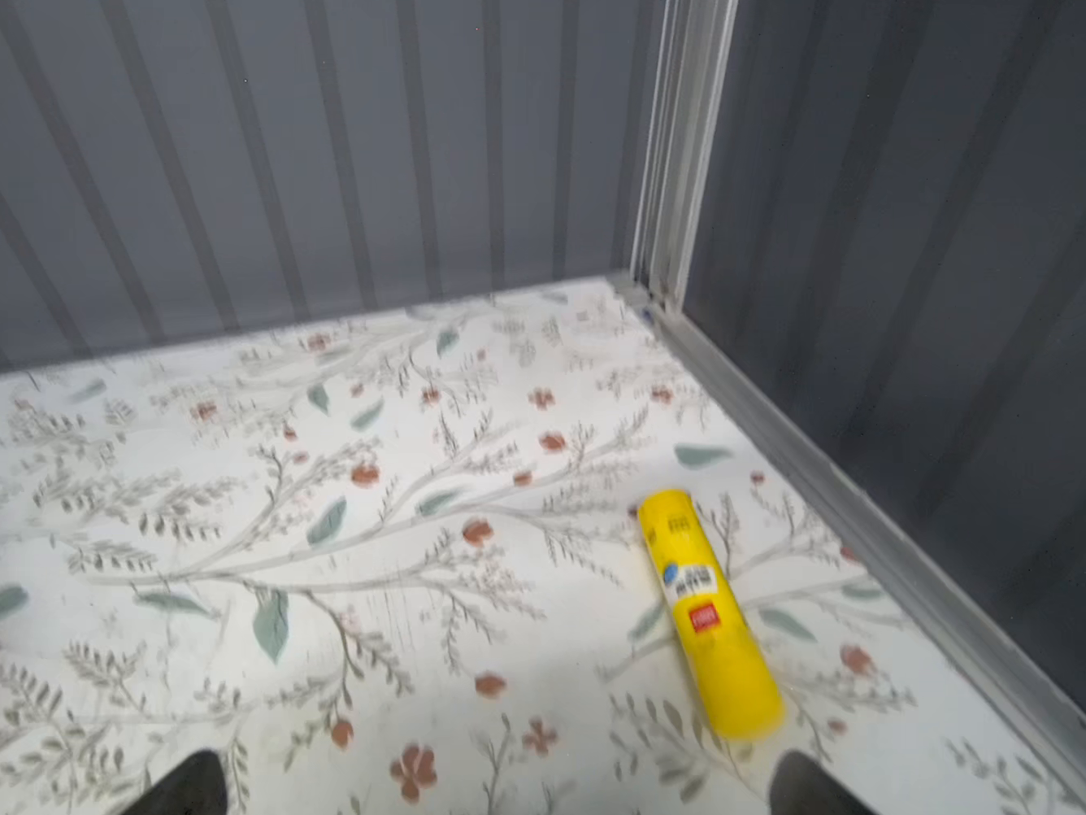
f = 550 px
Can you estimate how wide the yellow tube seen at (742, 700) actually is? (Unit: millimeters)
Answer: 24
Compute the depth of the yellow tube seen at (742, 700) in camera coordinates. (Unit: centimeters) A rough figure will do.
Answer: 18
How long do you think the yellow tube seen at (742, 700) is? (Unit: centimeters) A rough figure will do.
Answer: 10
